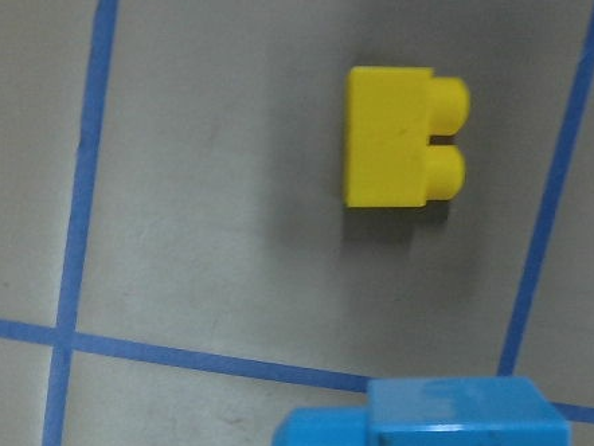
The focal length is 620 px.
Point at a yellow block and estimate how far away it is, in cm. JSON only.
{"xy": [398, 105], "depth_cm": 28.8}
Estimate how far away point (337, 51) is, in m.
0.310
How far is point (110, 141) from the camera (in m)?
0.308
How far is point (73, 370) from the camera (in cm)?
33.0
